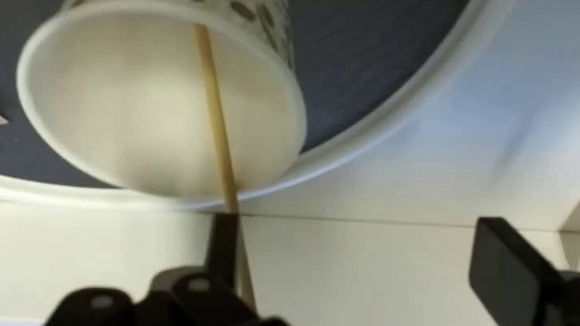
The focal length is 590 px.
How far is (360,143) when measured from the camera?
369 millimetres

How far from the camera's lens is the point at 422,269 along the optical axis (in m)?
0.473

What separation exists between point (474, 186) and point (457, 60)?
163 millimetres

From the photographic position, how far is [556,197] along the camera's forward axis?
1.510ft

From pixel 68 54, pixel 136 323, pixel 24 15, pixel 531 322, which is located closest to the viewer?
pixel 136 323

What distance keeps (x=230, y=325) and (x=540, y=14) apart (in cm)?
27.6

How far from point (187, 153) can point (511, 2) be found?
169mm

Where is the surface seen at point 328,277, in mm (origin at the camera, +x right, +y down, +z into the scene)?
(30, 91, 465)

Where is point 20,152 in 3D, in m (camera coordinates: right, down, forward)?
(-0.180, -0.007, 0.382)

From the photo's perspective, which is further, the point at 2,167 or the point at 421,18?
the point at 2,167

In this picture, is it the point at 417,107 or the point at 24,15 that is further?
the point at 417,107

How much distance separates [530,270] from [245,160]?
99mm

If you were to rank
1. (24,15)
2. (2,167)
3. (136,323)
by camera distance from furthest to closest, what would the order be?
(2,167) > (24,15) > (136,323)

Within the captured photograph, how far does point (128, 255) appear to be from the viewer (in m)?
0.456

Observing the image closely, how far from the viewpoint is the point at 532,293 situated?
134 millimetres

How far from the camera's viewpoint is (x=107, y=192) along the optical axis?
0.423 metres

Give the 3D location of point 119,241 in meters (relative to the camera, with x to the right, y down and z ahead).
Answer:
(-0.137, 0.063, 0.462)

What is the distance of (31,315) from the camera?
430 mm

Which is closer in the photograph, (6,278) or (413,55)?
(413,55)

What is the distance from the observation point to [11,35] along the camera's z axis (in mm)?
303

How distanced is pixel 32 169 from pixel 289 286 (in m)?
0.210

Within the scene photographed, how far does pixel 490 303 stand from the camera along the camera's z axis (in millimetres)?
157

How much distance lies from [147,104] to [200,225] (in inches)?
10.62
